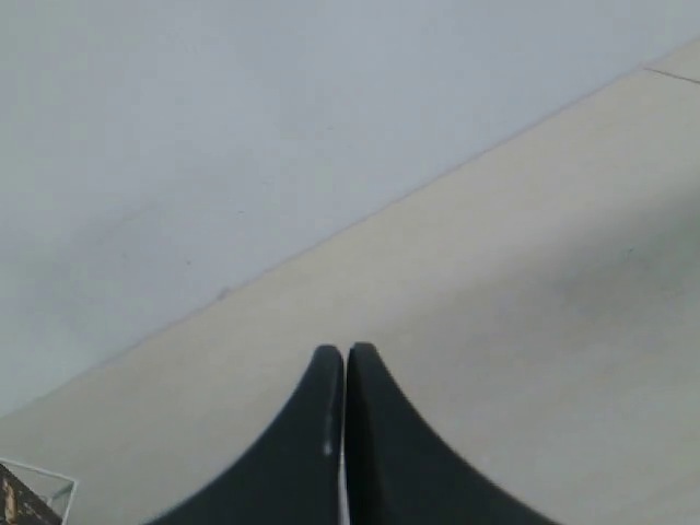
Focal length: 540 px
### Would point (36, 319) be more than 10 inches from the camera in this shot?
yes

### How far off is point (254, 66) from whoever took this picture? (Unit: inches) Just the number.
23.4

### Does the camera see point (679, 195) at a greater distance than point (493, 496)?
yes

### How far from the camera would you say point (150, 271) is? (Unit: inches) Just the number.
27.2

